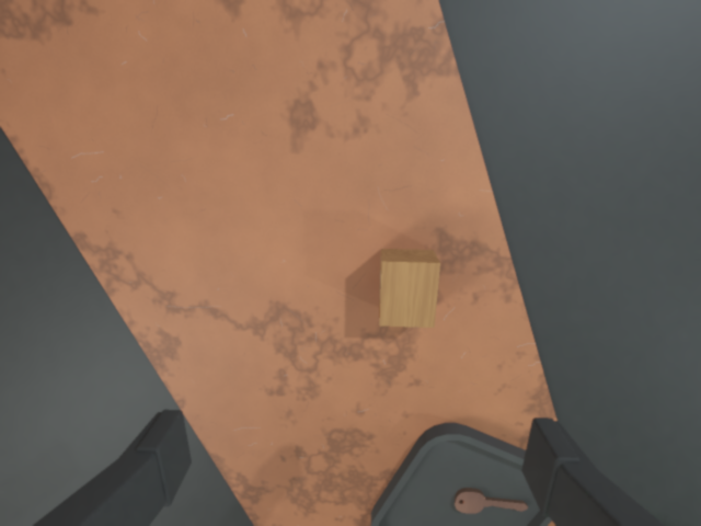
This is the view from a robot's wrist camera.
How far away from the viewer does the tray at [452, 470] sit, in m? A rough figure will do.
Answer:
0.26
Along the viewing direction, how far away is the key at [478, 501], in m? A rough figure will do.
Answer:
0.27
When you look at this photo, can you tell me which of the two, the spot at [80, 392] or the spot at [478, 128], is positioned farther away from the camera that took it?
Answer:
spot at [80, 392]
What is the distance between the camera and the spot at [158, 384], in m? A rough figure will do.
Answer:
0.26
What's the z-distance of the spot at [41, 41] from the camera, in m? A rough figure will do.
Answer:
0.19
